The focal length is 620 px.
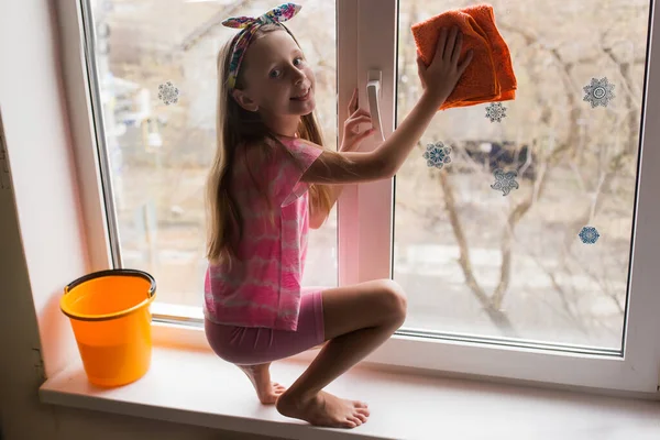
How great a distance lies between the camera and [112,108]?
1.33m

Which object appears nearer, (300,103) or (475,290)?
(300,103)

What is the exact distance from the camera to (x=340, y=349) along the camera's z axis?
1.08 m

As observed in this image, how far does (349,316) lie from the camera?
106 centimetres

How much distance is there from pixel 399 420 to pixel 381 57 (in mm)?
661

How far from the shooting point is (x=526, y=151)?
1.10 m

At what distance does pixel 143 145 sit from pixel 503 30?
2.51 feet

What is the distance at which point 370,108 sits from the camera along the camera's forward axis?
3.60 feet

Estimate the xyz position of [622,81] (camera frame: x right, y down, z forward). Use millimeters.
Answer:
(491, -232, 1041)

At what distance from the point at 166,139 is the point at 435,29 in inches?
24.6

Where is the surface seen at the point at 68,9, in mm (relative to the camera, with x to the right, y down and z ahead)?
(-532, -429, 1263)

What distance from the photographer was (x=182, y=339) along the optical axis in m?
1.41

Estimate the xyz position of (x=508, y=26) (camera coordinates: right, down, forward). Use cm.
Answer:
(30, -33, 105)

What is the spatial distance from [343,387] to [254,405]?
0.60 ft

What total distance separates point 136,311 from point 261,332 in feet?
0.97

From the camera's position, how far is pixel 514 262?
118cm

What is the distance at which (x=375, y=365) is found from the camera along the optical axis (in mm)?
1309

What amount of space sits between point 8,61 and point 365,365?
0.92 m

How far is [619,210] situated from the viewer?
1.11m

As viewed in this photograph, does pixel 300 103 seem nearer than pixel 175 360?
Yes
